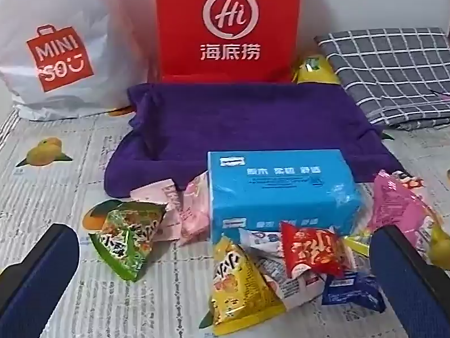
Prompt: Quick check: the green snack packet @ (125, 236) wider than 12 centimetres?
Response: no

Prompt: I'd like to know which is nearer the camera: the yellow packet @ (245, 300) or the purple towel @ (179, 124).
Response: the yellow packet

